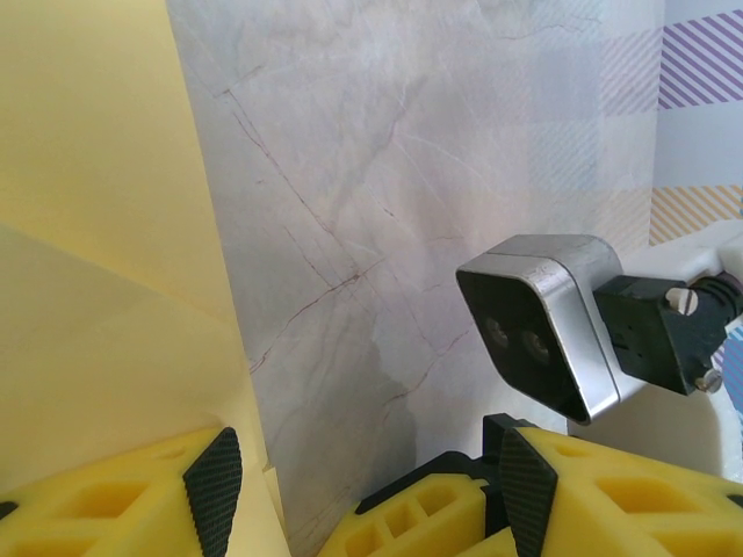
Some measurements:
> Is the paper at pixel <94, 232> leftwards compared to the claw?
Yes.
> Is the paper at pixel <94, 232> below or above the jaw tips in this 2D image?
Above.
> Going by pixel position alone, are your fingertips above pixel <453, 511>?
Yes.
